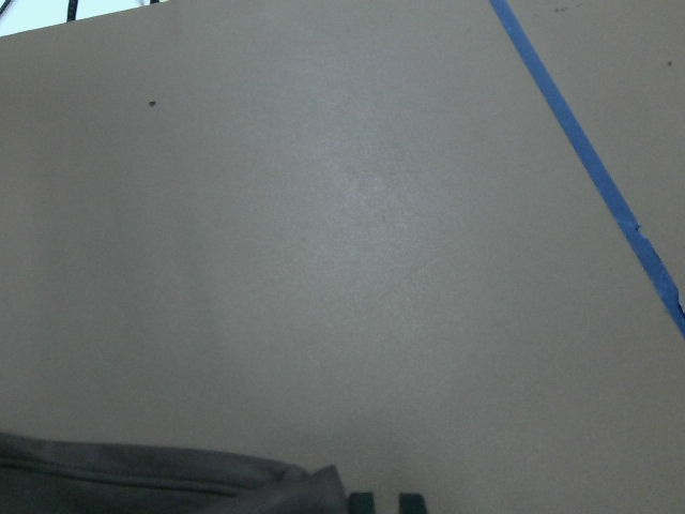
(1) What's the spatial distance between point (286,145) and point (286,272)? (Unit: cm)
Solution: Roughly 7.4cm.
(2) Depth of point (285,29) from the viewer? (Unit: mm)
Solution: I'd say 299mm.
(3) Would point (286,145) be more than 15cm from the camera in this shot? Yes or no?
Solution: yes
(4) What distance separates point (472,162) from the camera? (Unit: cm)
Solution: Point (472,162) sits about 26.0cm away.
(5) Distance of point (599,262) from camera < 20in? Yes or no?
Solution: yes
